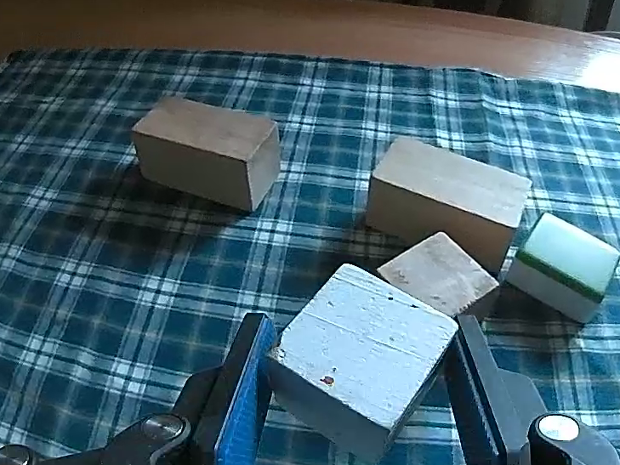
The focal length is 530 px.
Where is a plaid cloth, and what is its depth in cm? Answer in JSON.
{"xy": [59, 261], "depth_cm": 19.4}
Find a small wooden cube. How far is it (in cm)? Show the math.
Position in the image: (441, 274)
Opposite edges: (407, 250), (471, 308)
Span in pixels = sqrt((471 - 407)^2 + (308 - 250)^2) = 86 px
Actual span: about 2.9 cm
Distance = focal length * actual span / span in pixels = 530 * 2.9 / 86 = 17.9 cm
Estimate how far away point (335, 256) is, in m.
0.208
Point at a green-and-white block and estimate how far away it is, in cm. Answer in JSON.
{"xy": [565, 265], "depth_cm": 18.5}
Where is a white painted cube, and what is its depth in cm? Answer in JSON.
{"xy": [362, 363], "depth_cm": 9.9}
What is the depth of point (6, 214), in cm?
21.0
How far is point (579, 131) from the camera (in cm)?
28.2
